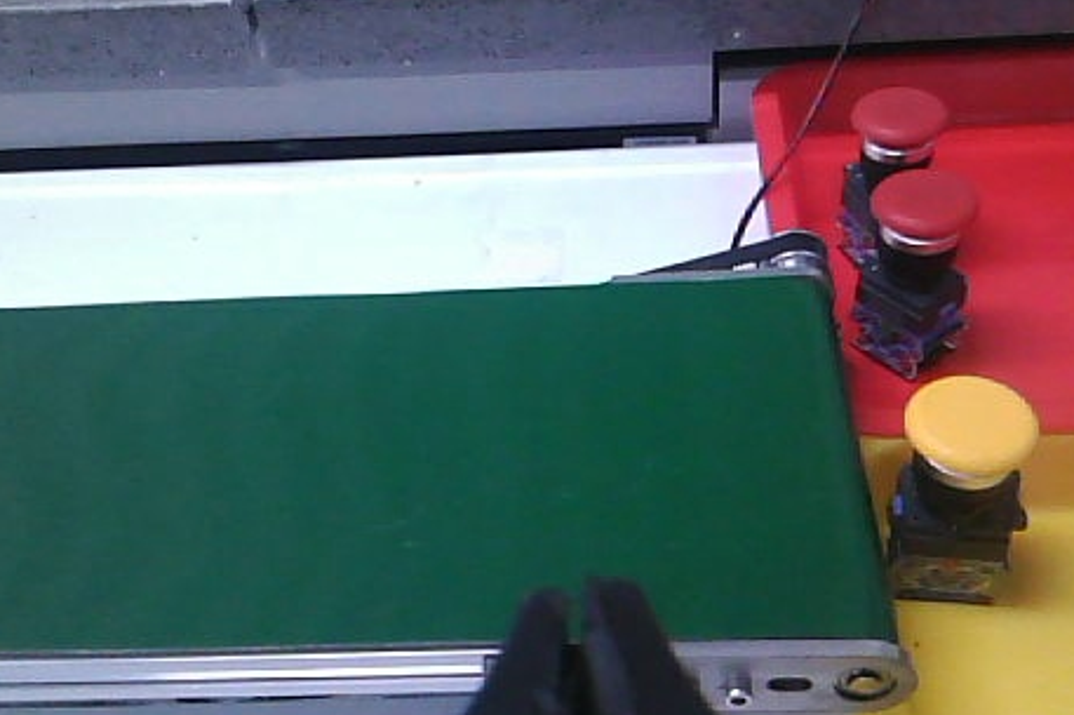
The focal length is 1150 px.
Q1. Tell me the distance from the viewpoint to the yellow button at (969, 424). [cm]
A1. 34.0

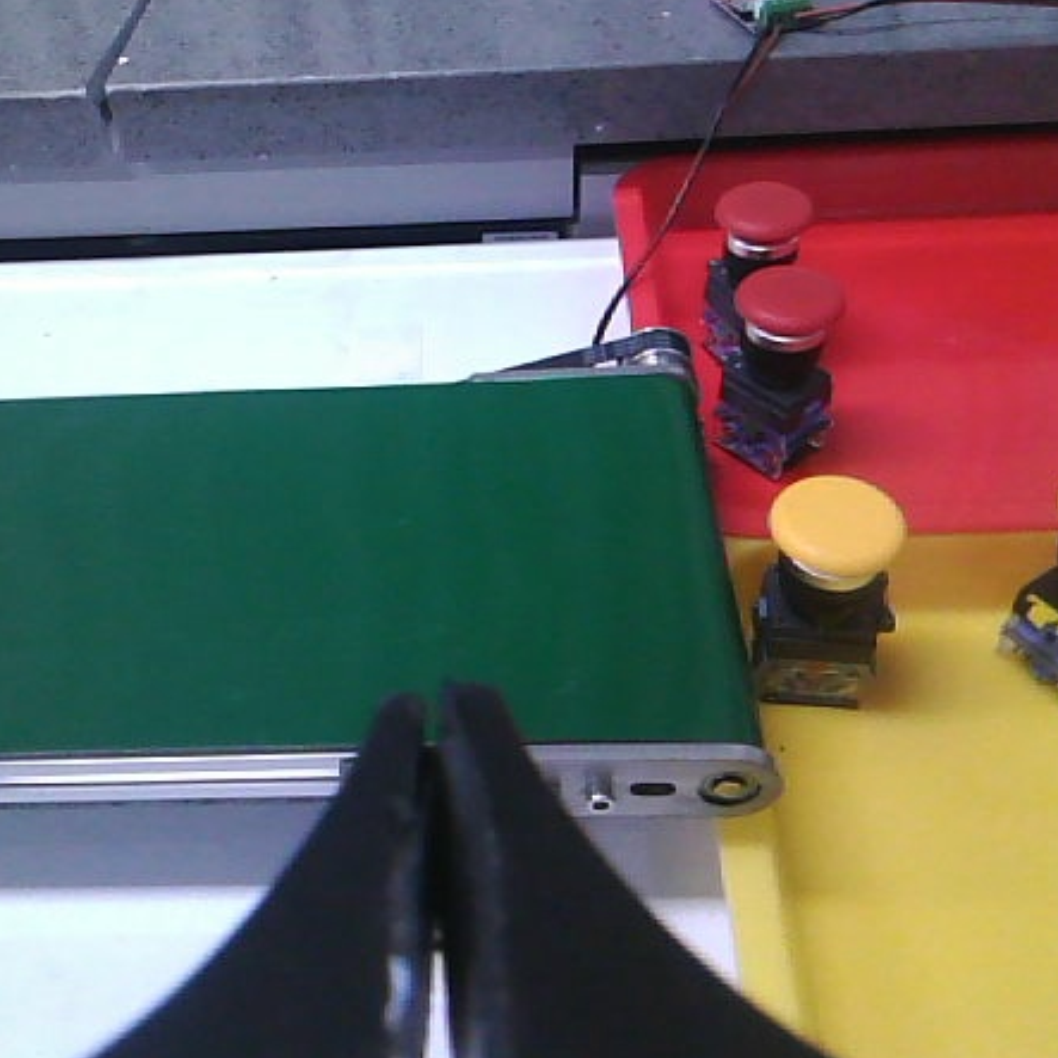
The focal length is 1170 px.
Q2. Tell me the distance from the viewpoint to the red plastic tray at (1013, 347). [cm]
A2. 50.1

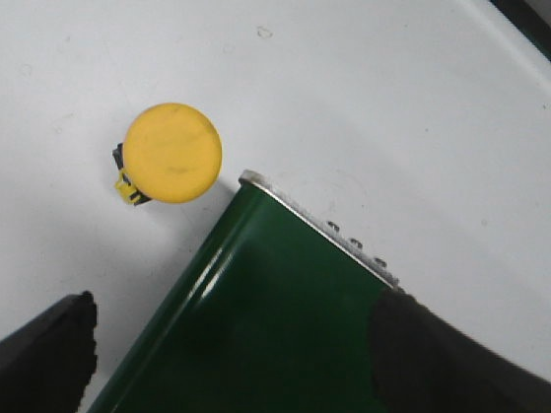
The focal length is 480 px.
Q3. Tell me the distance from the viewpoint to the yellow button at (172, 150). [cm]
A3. 18.5

